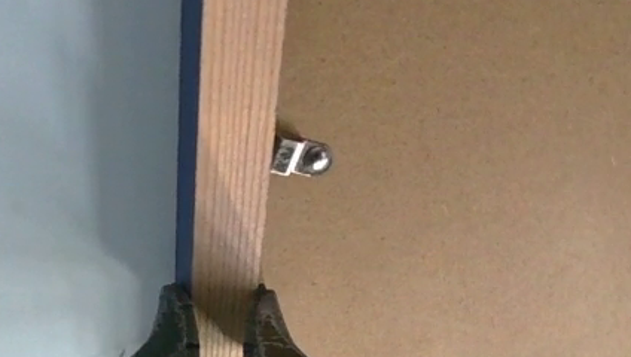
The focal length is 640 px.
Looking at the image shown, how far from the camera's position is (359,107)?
145mm

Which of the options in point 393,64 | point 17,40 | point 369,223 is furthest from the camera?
point 369,223

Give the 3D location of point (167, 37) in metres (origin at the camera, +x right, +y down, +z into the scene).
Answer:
(-0.029, -0.027, 0.123)

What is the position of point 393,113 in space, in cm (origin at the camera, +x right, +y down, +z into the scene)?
(1.7, -1.4, 14.9)

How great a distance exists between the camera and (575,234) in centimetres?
19.2

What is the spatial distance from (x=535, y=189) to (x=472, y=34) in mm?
52

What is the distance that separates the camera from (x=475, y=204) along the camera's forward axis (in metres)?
0.173

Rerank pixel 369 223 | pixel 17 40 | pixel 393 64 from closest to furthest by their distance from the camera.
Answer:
pixel 17 40
pixel 393 64
pixel 369 223

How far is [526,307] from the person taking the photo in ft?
0.661

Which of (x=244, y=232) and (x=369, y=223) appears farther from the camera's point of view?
(x=369, y=223)

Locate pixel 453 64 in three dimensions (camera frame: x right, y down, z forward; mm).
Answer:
(30, -25, 148)

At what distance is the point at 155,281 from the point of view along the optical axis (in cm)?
14.9

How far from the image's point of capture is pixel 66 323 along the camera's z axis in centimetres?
14.5

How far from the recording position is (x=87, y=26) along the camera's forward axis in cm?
11.6

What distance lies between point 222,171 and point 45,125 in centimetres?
3.6

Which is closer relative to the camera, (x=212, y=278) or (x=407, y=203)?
(x=212, y=278)

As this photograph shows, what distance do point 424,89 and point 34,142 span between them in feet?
0.279

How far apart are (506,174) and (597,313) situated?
0.247ft

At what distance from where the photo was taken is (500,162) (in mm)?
168

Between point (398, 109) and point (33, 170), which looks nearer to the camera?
point (33, 170)

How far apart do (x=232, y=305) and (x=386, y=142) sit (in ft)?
0.172

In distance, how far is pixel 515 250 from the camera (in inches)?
7.36
